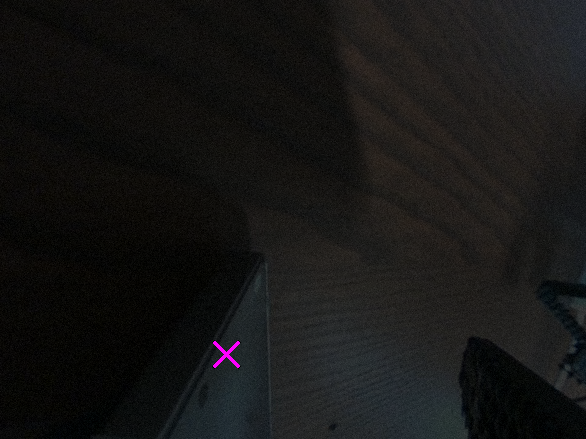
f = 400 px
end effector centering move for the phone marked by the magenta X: left: 2.0 cm and up: 1.8 cm
